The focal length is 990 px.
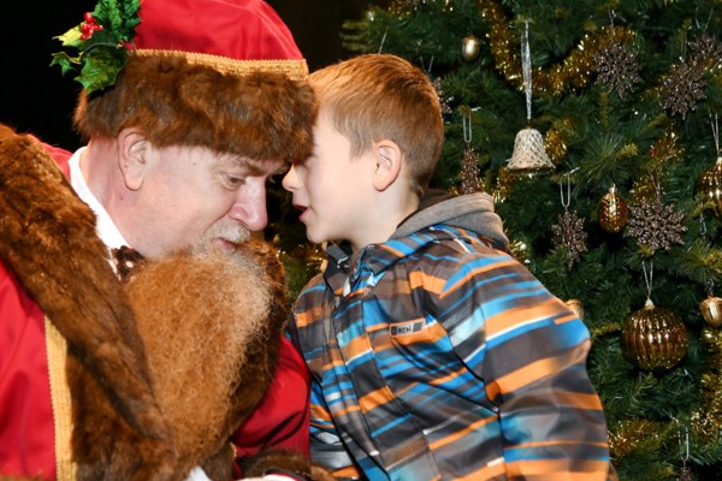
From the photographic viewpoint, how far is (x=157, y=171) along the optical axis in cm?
178

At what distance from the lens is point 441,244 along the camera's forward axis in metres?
2.08

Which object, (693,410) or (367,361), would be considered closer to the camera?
(367,361)

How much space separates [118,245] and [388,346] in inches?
23.2

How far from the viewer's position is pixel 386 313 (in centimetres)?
205

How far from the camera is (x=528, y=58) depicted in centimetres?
286

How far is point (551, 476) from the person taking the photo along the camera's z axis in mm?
1805

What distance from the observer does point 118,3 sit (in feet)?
5.78

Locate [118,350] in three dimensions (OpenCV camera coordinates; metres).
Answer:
(-0.38, 0.17, 1.51)

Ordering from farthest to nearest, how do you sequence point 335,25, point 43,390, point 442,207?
point 335,25 > point 442,207 > point 43,390

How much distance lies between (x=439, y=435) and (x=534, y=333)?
0.29 metres

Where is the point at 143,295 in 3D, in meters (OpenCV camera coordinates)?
(-0.37, 0.09, 1.65)

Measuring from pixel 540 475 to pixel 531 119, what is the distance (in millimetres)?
1318

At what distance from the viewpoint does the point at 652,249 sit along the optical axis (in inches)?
110

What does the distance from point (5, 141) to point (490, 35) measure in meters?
1.67

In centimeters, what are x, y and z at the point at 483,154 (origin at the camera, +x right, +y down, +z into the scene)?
(36, -25, 295)

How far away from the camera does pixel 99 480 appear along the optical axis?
4.67 ft

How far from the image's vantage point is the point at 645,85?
9.75ft

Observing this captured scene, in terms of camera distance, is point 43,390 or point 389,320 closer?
point 43,390

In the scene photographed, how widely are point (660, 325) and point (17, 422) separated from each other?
1849 mm

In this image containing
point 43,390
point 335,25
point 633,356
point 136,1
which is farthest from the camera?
point 335,25

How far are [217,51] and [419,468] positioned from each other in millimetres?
896

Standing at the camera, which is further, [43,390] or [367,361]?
[367,361]
